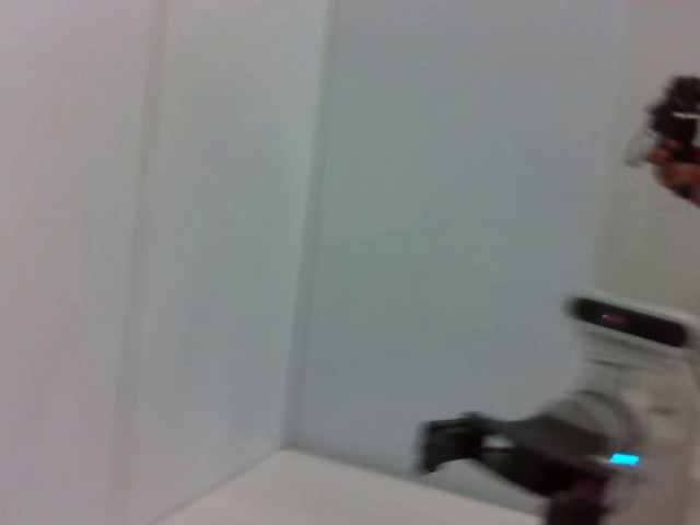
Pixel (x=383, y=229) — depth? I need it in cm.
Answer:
93.9
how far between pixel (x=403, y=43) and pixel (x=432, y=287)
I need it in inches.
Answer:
13.4
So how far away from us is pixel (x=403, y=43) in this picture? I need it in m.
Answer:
0.926
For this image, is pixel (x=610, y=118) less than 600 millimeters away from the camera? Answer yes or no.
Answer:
no
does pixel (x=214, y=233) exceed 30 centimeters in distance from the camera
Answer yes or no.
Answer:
yes
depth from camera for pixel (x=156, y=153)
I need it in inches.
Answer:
24.0
